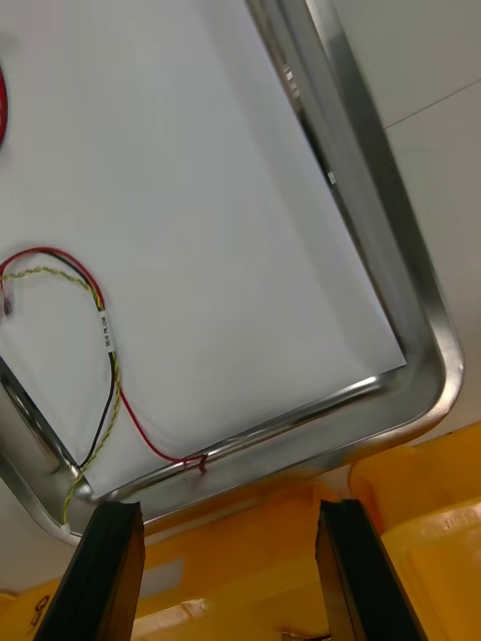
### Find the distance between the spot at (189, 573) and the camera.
Depth: 22.3 cm.

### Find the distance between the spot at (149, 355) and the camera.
Depth: 23.1 cm.

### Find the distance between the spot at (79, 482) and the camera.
Depth: 25.4 cm.

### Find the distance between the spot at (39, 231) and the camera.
Depth: 21.3 cm.

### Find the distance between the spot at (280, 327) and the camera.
Depth: 22.3 cm.

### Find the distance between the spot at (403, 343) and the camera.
Depth: 21.7 cm.

